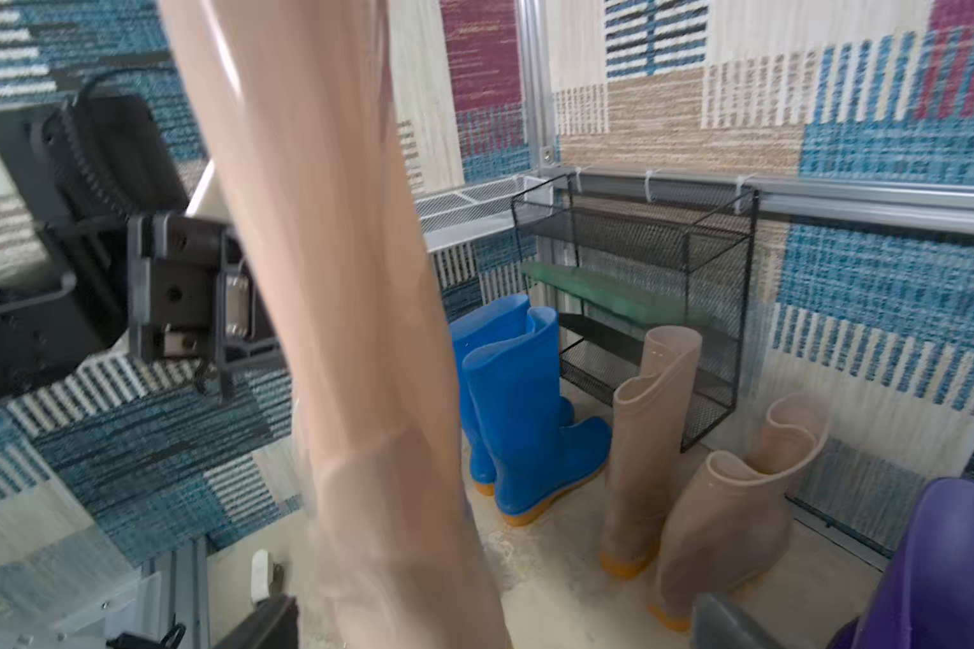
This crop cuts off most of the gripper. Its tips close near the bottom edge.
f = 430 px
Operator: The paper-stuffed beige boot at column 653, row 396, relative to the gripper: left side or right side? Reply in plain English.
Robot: Right.
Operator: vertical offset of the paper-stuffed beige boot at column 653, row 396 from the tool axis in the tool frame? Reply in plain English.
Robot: It's 0.109 m down in the gripper's frame.
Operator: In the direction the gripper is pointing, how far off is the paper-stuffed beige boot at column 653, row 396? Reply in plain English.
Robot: About 0.298 m.
